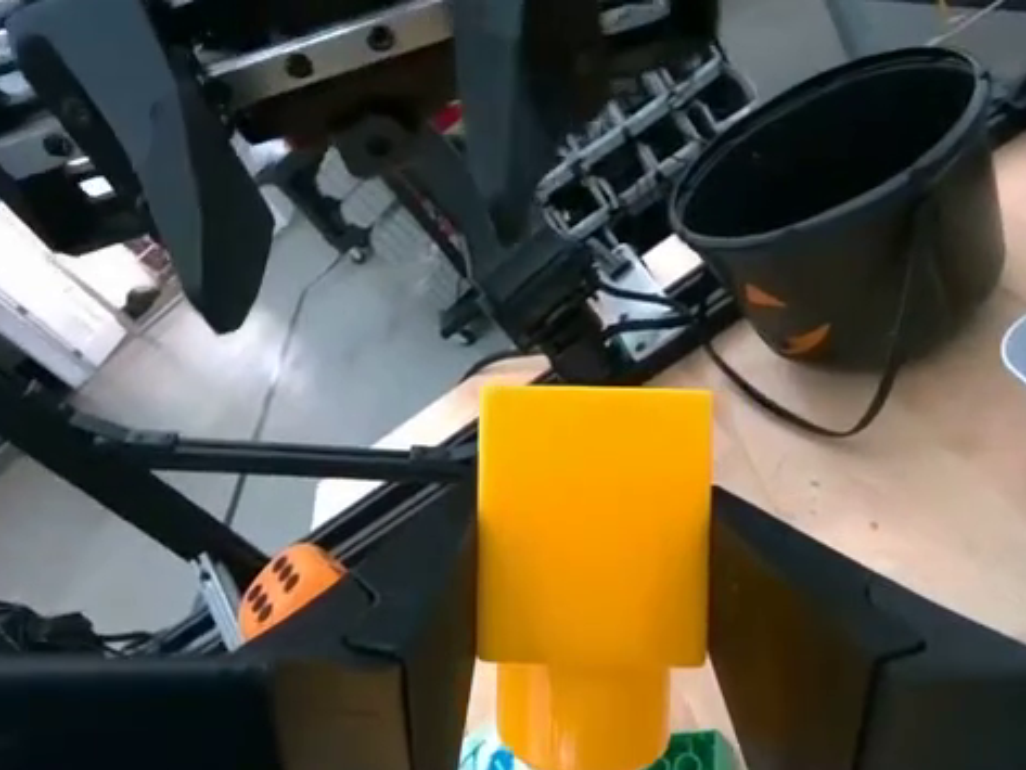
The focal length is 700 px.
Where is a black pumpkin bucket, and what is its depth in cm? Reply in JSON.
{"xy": [864, 235], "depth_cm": 34.9}
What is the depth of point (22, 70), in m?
0.139
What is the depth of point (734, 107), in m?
2.051
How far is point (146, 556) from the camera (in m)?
2.901
